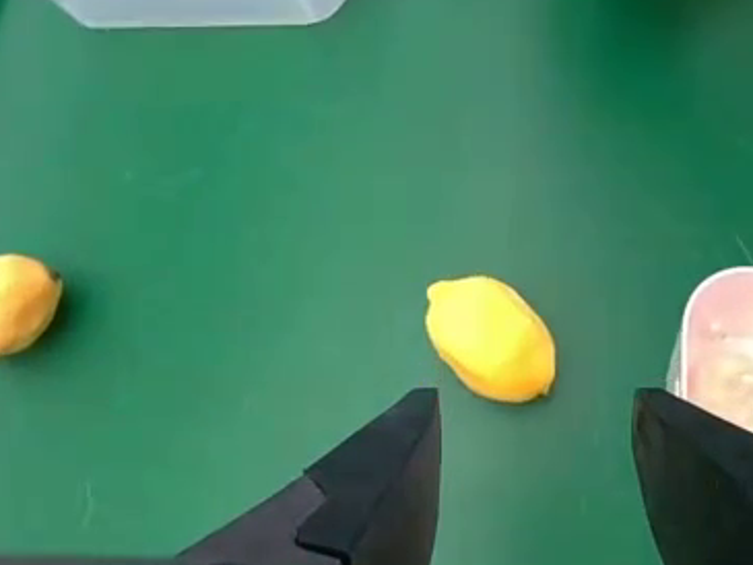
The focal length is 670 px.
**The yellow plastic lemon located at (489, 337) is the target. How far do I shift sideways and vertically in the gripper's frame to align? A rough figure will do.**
left 1 cm, down 5 cm

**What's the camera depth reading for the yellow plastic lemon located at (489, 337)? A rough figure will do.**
29 cm

